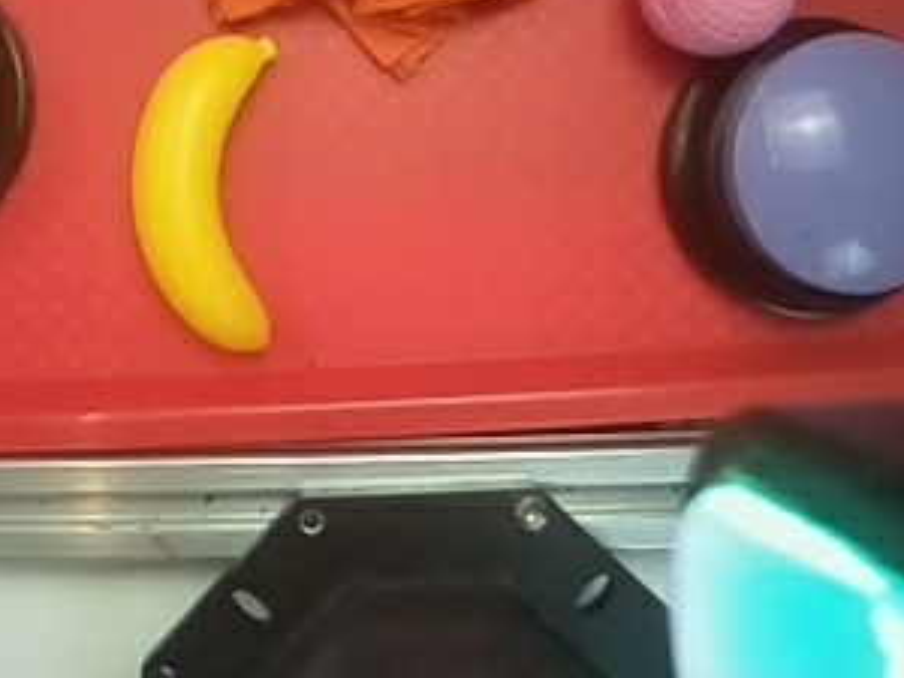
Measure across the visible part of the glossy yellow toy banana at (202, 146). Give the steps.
Physical size ≈ 8.0 cm
Opposite edges: (198, 332), (205, 39)
Apparent size = √((205 - 198)² + (332 - 39)²) = 293 px
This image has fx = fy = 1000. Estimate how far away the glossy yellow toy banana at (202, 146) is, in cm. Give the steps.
Distance from the camera = focal length × physical size / apparent size = 1000 × 8.0 / 293 = 27.3 cm
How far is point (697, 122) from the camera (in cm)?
27.7
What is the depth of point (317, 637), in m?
0.241
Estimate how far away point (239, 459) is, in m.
0.275
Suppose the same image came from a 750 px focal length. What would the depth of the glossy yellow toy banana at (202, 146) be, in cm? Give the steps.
Distance from the camera = focal length × physical size / apparent size = 750 × 8.0 / 293 = 20.5 cm
